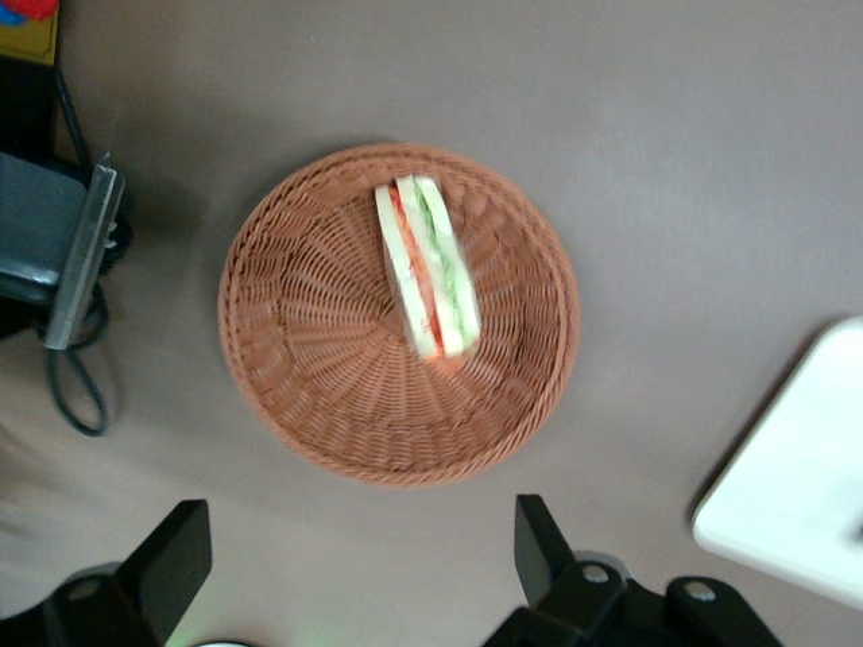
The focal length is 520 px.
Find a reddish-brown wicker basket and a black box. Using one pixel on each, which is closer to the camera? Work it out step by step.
Reddish-brown wicker basket: at (312, 351), depth ≈ 47.8 cm
Black box: at (41, 243), depth ≈ 40.1 cm
Compare the depths: 40.1 < 47.8
Closer to the camera: black box
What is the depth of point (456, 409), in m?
0.49
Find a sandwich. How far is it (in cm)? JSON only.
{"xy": [428, 267], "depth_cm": 36.3}
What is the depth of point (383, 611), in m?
0.60
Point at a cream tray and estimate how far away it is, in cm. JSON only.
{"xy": [796, 500], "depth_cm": 53.2}
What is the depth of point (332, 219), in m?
0.43
